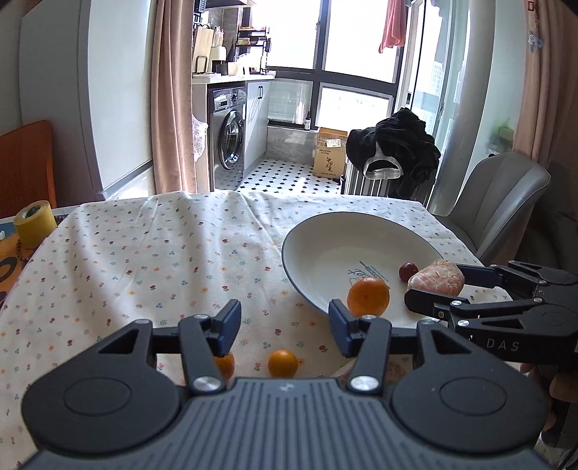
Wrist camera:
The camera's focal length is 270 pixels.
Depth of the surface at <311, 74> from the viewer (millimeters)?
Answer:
Roughly 2294 mm.
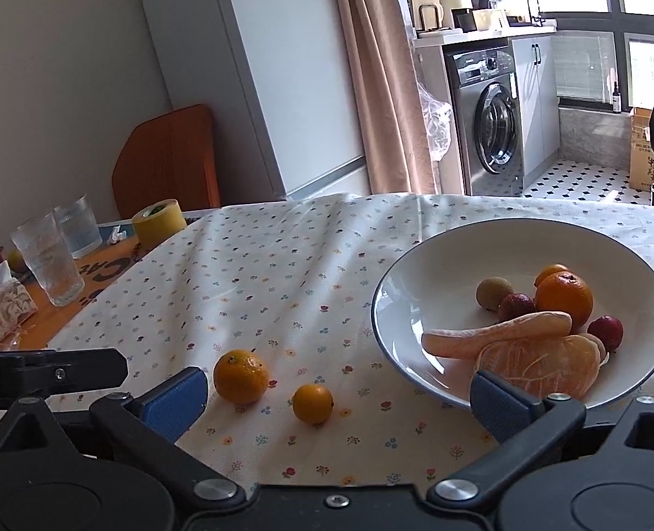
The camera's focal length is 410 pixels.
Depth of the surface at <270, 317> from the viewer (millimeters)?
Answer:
Roughly 356 mm.
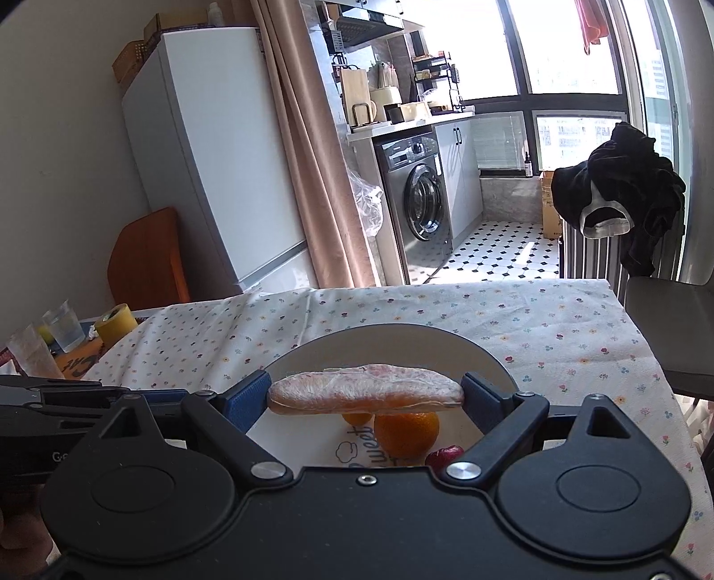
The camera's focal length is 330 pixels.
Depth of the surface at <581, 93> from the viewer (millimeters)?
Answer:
Roughly 1665 mm.
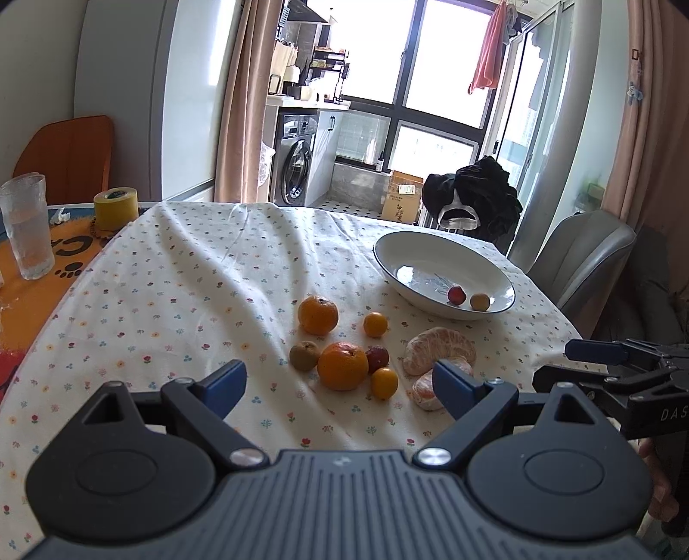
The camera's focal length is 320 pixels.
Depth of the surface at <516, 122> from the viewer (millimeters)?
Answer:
Roughly 1779 mm.
